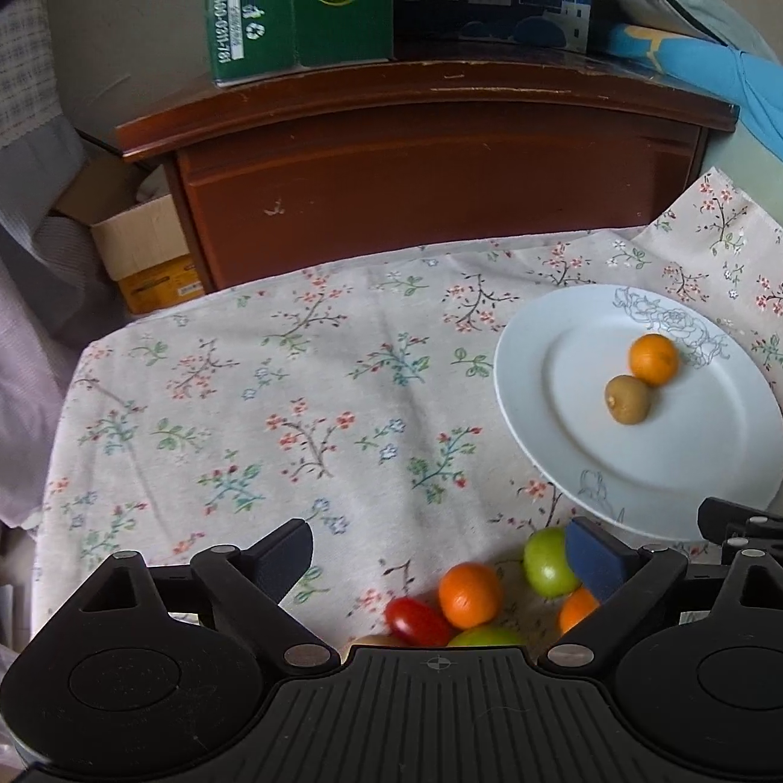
### Can I get the width of the orange at [470, 591]? Use cm. Leave out the unit.
2.7

### Given the red tomato and the brown fruit at [627, 395], return the one closer to the camera.
red tomato

